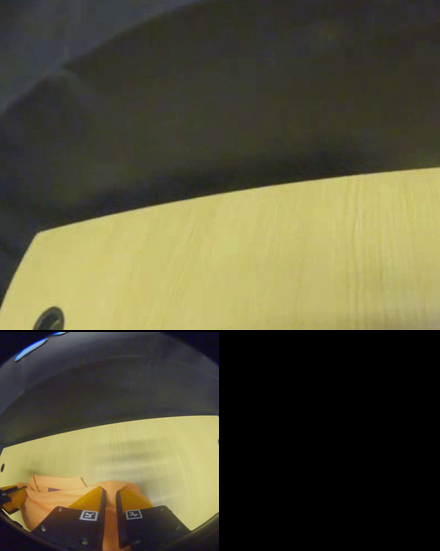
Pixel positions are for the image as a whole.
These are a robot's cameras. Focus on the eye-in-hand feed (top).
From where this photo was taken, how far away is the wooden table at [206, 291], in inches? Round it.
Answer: 10 in or so.
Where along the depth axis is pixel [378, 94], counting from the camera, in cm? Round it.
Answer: About 29 cm from the camera.
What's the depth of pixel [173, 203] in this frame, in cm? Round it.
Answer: Somewhere near 40 cm.
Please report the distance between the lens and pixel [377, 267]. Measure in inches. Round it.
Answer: 8 in from the camera.
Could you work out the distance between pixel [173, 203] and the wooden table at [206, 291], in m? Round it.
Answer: I get 0.16 m.
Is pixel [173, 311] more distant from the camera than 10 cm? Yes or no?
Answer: yes
